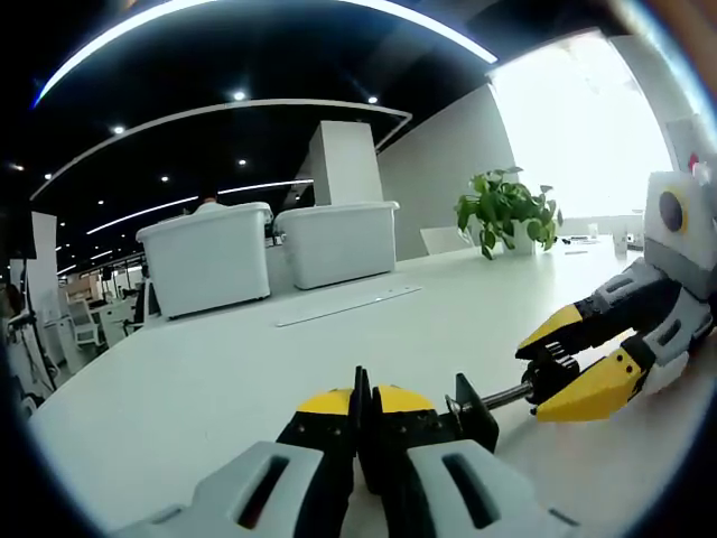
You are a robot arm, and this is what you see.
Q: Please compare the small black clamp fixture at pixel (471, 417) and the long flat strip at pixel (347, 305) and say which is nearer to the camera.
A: small black clamp fixture
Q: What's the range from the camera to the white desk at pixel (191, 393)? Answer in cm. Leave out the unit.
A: 16.3
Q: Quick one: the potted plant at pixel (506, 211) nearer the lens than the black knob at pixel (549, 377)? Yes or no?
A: No
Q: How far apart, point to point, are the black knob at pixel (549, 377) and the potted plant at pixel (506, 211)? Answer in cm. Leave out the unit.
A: 72.5
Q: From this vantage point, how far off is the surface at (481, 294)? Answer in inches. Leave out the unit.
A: 14.6
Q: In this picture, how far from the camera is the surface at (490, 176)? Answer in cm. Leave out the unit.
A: 78.4
